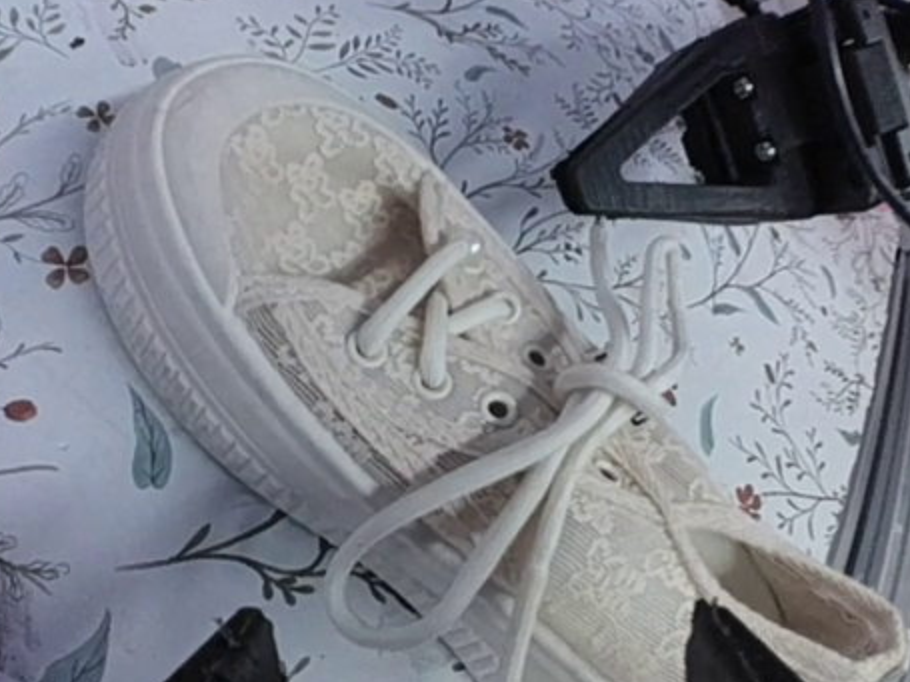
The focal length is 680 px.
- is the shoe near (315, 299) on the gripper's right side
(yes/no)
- No
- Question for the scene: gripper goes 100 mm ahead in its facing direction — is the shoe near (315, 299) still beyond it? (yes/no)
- No
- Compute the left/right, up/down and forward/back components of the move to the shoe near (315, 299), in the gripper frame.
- Left by 35 mm, up by 27 mm and forward by 63 mm
